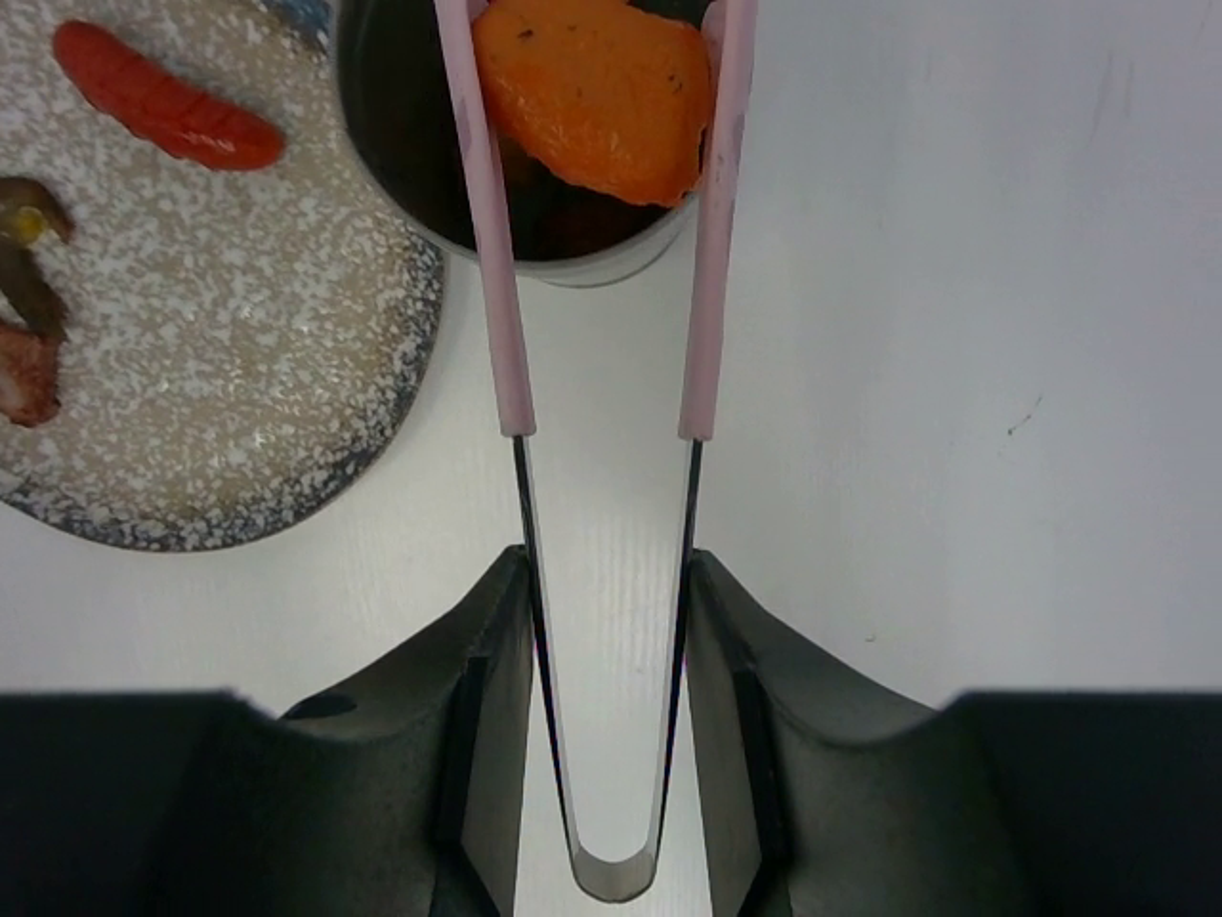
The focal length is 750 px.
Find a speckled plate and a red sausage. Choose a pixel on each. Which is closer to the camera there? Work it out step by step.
Speckled plate: pixel (256, 310), depth ~ 34.1 cm
Red sausage: pixel (201, 128), depth ~ 30.2 cm
Comparison: 30.2 < 34.1
Closer to the camera: red sausage
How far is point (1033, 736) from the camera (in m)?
0.034
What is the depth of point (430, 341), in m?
0.329
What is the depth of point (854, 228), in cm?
33.5
